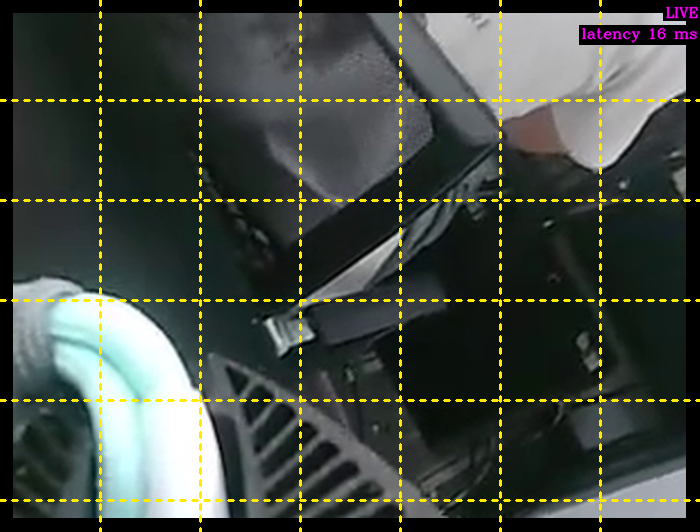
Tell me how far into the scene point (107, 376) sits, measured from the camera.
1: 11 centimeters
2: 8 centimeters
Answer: 1
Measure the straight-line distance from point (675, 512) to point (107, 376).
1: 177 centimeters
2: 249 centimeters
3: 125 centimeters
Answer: 1
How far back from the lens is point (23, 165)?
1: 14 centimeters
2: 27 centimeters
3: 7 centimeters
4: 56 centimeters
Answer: 4
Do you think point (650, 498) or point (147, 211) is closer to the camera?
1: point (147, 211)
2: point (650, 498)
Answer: 1
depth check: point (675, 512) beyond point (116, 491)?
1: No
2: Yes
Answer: 2
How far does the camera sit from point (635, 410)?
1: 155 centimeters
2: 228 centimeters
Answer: 1
